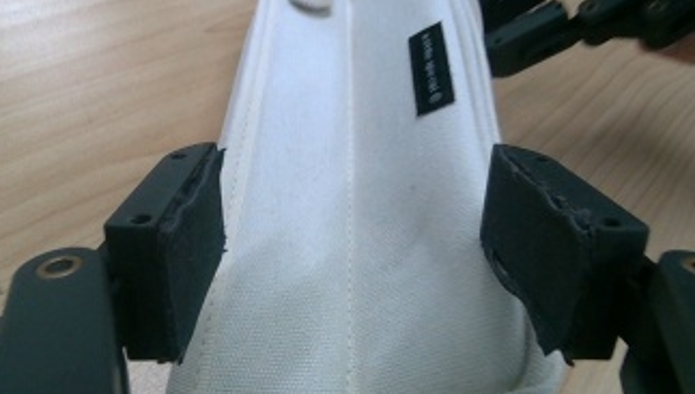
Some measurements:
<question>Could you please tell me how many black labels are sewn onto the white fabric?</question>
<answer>Just one.</answer>
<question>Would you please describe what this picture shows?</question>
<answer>A white fabric item with stitched seams and a small dark label sits between two black gripper fingers above a light wood-grain surface.</answer>
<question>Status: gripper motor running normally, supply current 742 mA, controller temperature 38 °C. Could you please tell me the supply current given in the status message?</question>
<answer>The supply current is 742 mA.</answer>
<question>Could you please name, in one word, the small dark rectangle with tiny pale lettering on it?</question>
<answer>Label</answer>
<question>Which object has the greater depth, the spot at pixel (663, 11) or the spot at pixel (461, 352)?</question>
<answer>The spot at pixel (663, 11)</answer>
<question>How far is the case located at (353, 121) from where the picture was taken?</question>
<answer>197 millimeters</answer>
